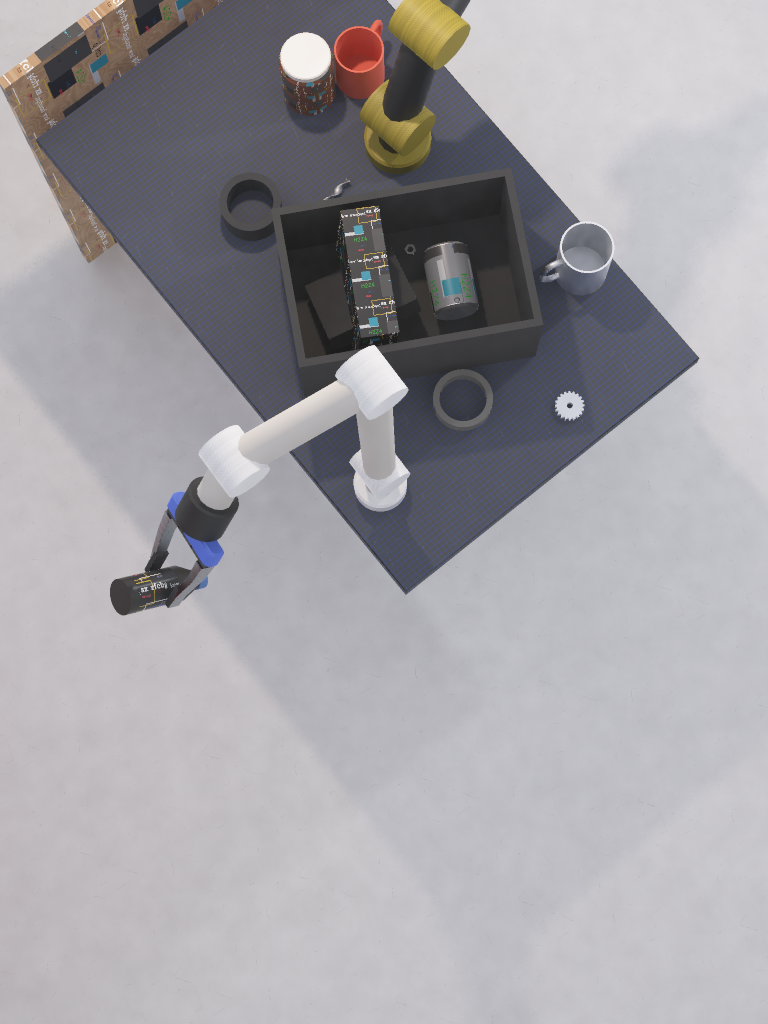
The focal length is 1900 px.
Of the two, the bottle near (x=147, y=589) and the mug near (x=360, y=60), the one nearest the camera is the bottle.
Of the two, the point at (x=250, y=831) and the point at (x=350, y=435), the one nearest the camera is the point at (x=350, y=435).
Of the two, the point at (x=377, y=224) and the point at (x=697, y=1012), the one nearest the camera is the point at (x=377, y=224).
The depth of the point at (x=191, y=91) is 3.17 m.
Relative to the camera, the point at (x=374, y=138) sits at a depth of 3.12 m.
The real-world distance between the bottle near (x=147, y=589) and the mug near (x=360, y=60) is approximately 1.07 m.
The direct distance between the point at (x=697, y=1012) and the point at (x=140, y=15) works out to 2.00 m.
